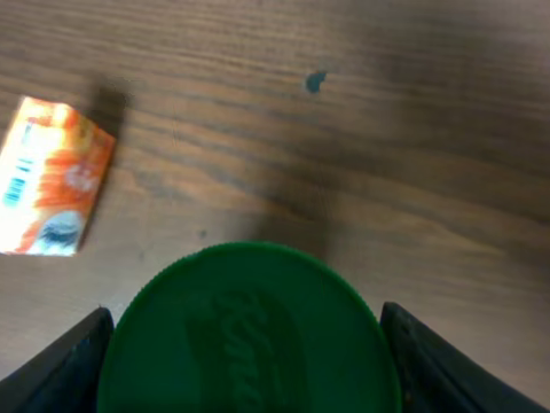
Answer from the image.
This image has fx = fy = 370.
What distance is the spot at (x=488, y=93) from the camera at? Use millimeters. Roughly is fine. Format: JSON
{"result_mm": 221}

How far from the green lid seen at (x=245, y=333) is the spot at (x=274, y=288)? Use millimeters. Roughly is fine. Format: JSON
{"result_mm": 11}

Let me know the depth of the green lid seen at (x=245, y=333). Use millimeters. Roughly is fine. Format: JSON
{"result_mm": 79}

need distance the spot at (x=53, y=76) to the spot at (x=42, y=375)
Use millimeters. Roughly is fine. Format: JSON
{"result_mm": 225}

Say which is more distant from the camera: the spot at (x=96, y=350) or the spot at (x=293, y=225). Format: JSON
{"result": "spot at (x=293, y=225)"}

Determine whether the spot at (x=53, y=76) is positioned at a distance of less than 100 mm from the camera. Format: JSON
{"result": false}

